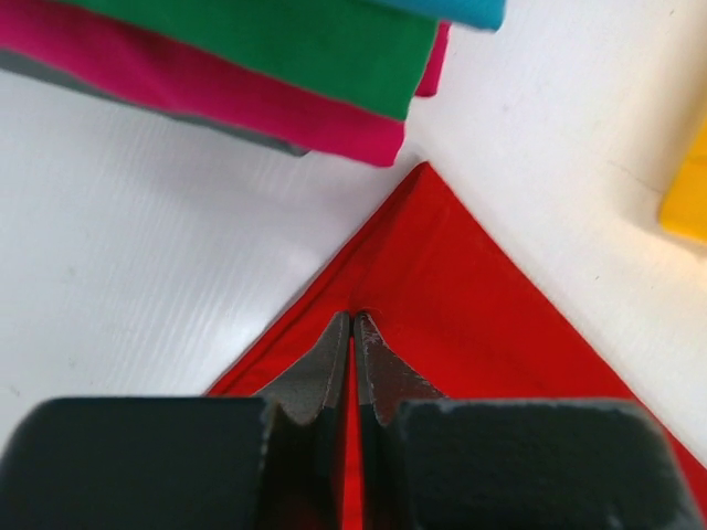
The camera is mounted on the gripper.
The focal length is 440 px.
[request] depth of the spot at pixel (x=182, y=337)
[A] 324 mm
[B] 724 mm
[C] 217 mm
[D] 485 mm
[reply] C
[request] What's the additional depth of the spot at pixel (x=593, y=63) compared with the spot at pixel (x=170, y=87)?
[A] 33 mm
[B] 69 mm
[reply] B
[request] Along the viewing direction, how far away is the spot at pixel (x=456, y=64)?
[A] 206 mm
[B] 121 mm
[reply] A
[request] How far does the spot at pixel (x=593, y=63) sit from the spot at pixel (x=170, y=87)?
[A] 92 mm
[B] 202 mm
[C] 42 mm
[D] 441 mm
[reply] B
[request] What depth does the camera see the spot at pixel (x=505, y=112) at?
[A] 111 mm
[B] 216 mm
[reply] B
